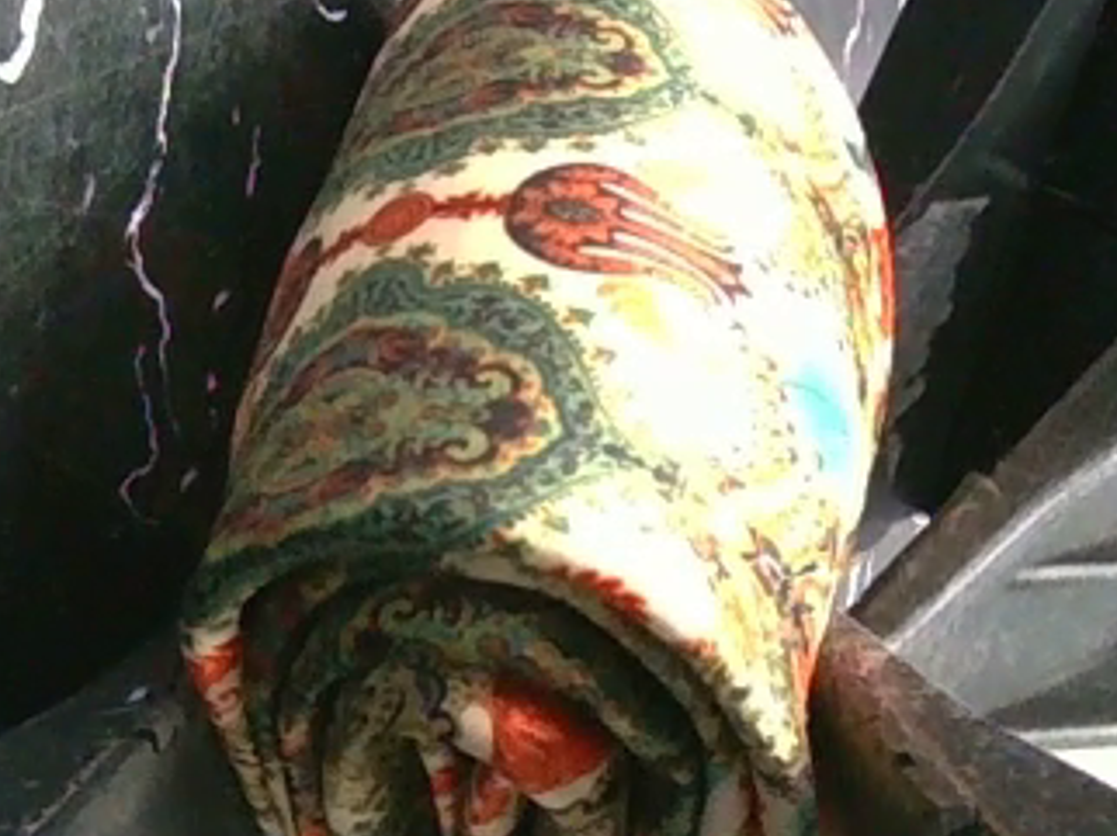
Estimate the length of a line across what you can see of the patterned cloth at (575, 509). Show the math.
True span ≈ 4.6 cm
Edges: (237, 454), (843, 554)
Span in pixels = √((843 - 237)² + (554 - 454)²) = 614 px
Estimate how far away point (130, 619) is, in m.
0.136
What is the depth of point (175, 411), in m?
0.135
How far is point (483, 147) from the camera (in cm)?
11.6
